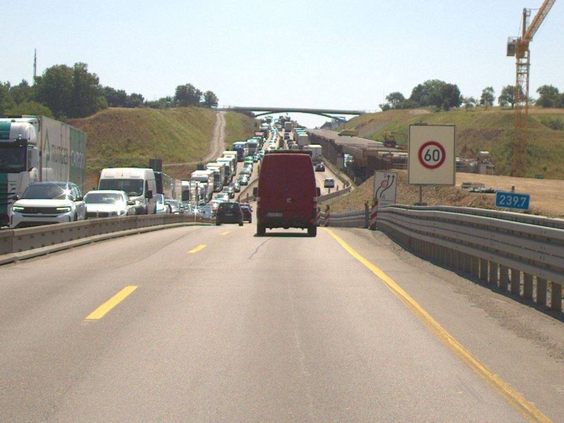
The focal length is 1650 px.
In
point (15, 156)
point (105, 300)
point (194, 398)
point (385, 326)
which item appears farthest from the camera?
point (15, 156)

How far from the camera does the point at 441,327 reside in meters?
17.5

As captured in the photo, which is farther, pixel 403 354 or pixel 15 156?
pixel 15 156

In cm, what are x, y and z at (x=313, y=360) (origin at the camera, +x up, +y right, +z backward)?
(-127, 27, -1420)

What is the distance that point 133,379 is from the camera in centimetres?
1261

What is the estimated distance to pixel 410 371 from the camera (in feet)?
44.5

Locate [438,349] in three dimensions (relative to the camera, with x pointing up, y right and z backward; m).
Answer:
(-1.29, 1.47, -15.53)

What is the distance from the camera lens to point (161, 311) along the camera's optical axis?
1889 centimetres

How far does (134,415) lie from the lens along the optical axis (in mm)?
10750

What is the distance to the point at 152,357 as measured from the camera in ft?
47.0

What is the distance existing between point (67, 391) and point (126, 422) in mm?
1447

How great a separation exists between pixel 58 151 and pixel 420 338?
43.4 metres

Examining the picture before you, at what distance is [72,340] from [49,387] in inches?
134

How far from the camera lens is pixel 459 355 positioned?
1482 centimetres

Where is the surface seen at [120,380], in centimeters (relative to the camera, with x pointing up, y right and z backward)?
(-128, -123, -1260)

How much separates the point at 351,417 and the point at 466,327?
23.6 ft

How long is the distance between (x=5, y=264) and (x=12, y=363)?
47.2 ft

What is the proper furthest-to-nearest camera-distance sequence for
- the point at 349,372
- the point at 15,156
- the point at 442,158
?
the point at 15,156, the point at 442,158, the point at 349,372

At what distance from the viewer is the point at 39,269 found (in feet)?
88.3

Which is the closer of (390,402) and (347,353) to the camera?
(390,402)

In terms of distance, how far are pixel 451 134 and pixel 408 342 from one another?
2743 cm

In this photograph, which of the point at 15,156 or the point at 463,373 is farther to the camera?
the point at 15,156

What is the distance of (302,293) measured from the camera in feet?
71.3
